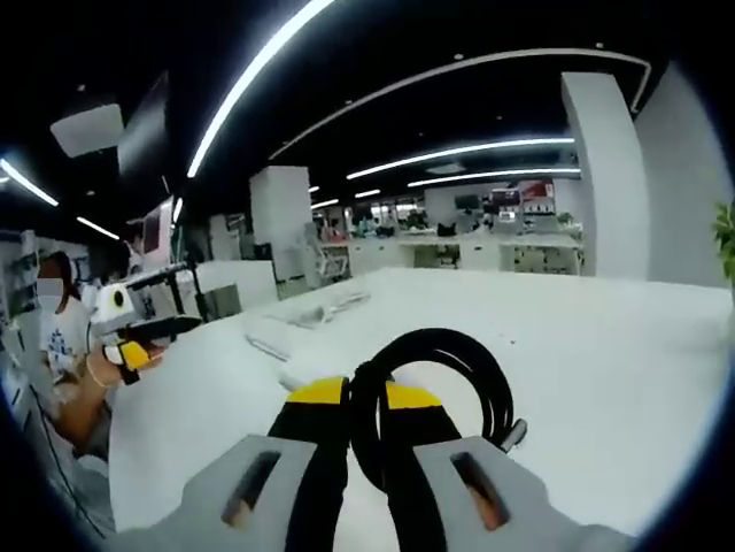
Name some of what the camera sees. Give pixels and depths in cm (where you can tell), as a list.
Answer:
- power strip (268, 346): 45.0 cm
- looped black cable (441, 346)

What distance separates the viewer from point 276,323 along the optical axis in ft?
1.922

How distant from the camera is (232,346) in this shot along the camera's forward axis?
462mm

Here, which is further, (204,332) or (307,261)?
(307,261)

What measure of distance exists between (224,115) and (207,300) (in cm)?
220.5

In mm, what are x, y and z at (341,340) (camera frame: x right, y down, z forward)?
(-47, 129, 464)

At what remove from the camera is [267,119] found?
9.548ft

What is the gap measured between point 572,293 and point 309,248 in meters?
3.747

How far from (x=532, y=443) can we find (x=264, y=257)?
4969 mm

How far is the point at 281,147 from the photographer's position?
151.03 inches

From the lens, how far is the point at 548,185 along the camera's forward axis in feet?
11.960

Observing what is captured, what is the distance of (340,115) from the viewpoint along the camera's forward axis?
3.019 metres

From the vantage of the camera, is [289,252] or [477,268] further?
[289,252]

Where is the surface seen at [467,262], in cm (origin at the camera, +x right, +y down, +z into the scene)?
(98.4, -11.7, 219.7)

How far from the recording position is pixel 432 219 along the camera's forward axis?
4859 millimetres

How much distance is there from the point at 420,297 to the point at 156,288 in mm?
1612

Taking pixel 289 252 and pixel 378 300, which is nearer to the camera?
pixel 378 300

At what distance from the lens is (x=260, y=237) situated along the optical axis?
182.44 inches
